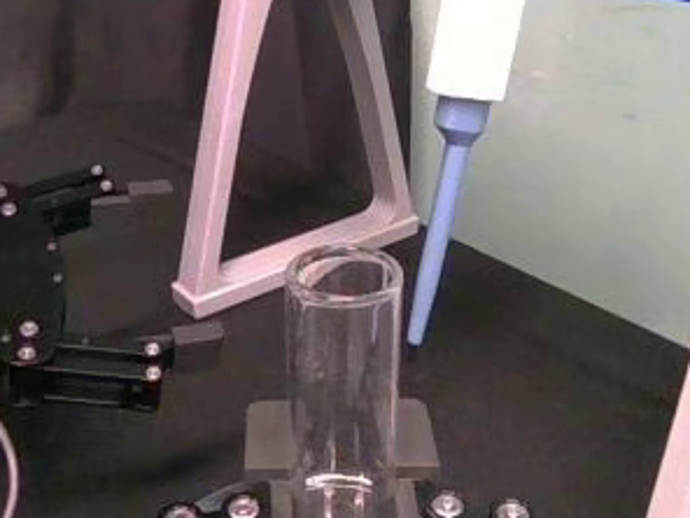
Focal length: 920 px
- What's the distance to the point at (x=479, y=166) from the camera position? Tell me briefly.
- The point at (x=479, y=166) sits about 982 mm away.
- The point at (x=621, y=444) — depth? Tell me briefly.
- 435 mm from the camera.
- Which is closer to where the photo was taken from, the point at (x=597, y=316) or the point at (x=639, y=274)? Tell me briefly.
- Going with the point at (x=597, y=316).
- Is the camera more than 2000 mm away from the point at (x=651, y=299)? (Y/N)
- N
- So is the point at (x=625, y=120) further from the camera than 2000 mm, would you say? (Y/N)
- N
